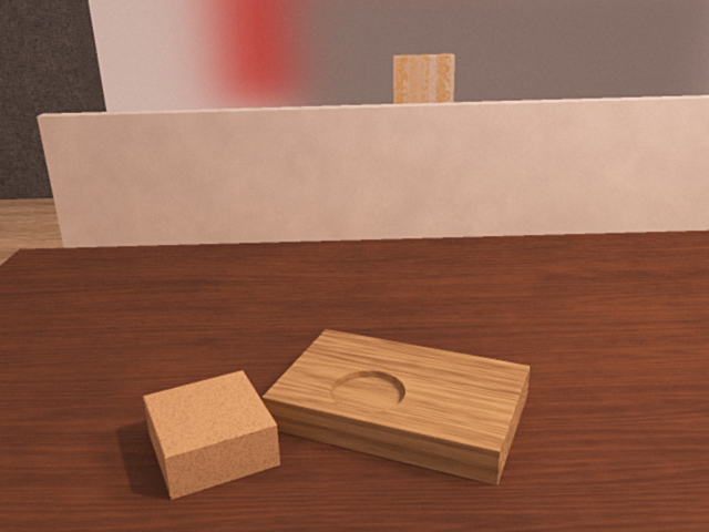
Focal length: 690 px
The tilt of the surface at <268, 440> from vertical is 0 deg.
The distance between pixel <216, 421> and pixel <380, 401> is 12 centimeters.
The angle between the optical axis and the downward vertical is 67 deg.
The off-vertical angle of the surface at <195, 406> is 90 deg.
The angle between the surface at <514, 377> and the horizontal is 0 deg.
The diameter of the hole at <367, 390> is 5 centimeters.
